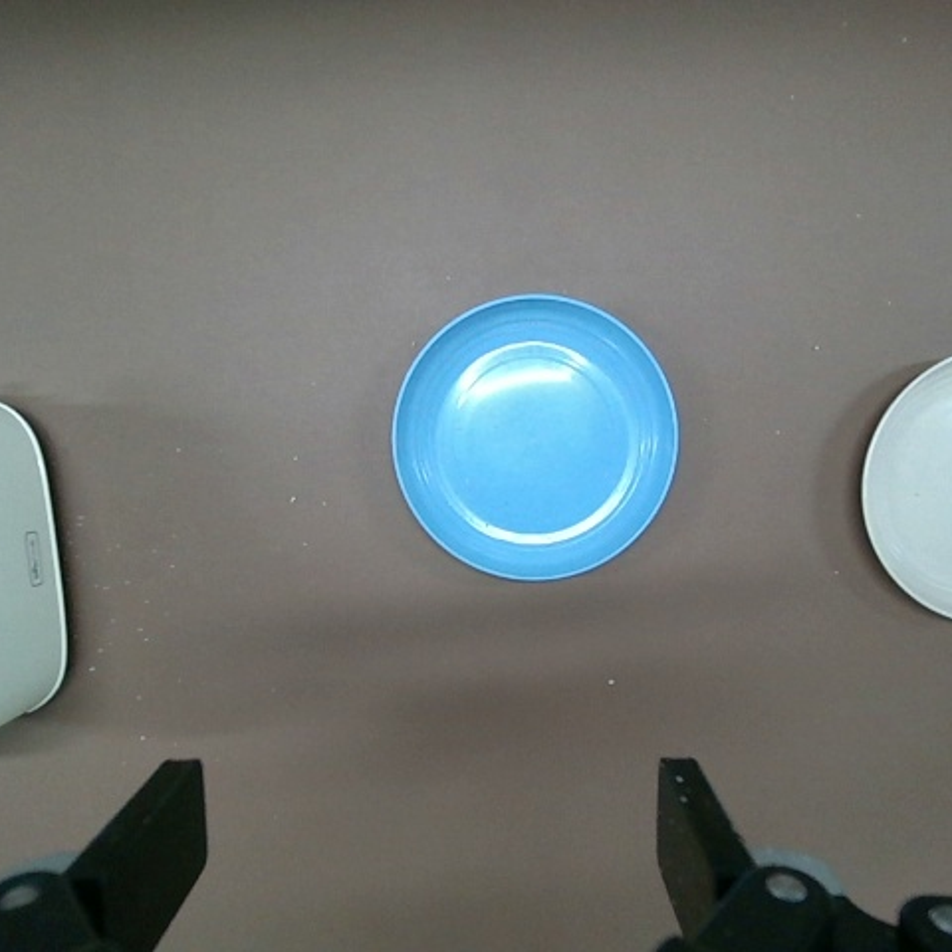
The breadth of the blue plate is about 197 millimetres.
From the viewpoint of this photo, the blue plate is 547 millimetres away.
